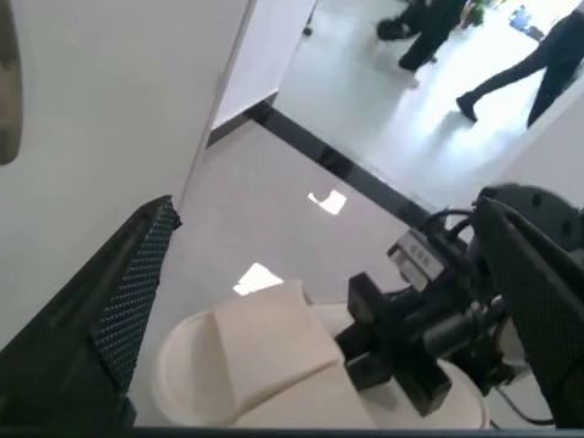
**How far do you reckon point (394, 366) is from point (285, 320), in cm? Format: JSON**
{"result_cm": 8.7}

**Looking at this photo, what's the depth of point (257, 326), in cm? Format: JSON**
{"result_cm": 29.3}

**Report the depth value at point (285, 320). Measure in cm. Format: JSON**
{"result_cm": 29.3}

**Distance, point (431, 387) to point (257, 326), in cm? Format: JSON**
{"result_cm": 13.1}

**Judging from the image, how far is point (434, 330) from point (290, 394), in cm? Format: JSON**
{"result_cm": 11.0}

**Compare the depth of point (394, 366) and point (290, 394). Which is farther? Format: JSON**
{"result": "point (394, 366)"}

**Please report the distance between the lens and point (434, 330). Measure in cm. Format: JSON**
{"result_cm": 27.5}

